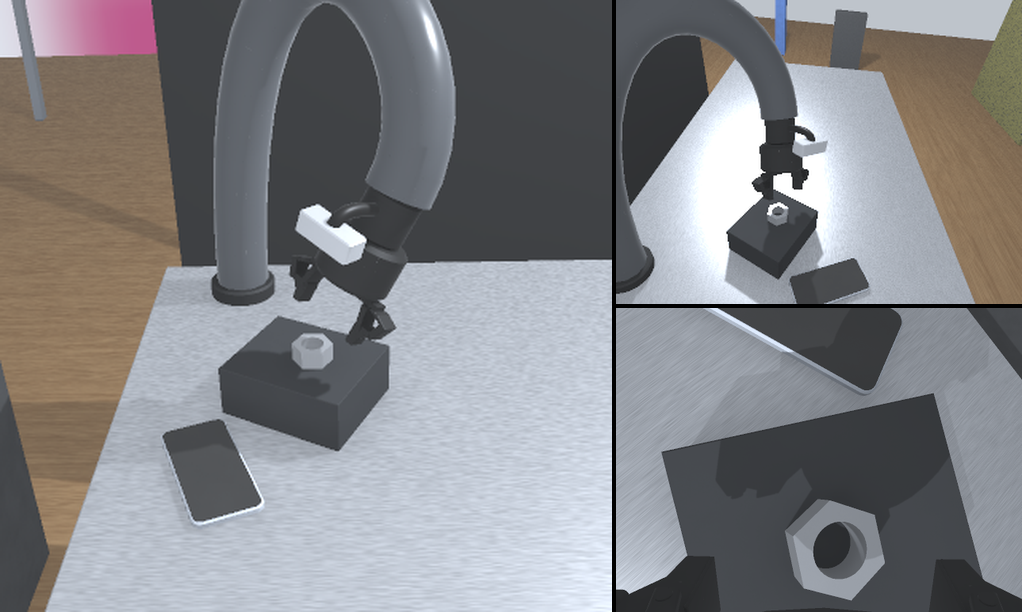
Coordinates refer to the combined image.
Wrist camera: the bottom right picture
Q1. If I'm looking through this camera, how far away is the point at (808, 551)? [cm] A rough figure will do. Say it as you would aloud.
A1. Fourteen centimetres.

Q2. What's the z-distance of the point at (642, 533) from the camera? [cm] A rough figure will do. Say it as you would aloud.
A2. Twenty centimetres.

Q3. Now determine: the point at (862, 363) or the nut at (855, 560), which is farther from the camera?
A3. The point at (862, 363).

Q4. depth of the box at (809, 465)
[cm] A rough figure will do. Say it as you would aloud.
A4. Seventeen centimetres.

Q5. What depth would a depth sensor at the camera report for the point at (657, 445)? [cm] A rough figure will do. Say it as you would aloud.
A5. Twenty centimetres.

